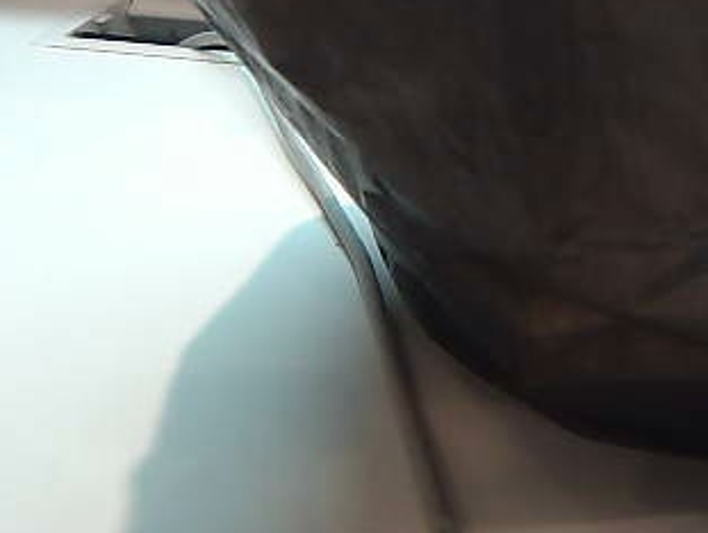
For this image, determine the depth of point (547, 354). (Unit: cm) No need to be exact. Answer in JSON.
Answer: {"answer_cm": 27}
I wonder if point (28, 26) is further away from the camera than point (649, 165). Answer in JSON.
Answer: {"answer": true}
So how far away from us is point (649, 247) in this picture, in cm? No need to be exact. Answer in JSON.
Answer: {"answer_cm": 18}
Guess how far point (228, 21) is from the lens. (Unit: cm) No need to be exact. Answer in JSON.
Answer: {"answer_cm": 19}
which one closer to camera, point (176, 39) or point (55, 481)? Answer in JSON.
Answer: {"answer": "point (55, 481)"}
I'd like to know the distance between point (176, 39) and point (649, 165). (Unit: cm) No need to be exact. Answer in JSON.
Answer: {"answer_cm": 53}
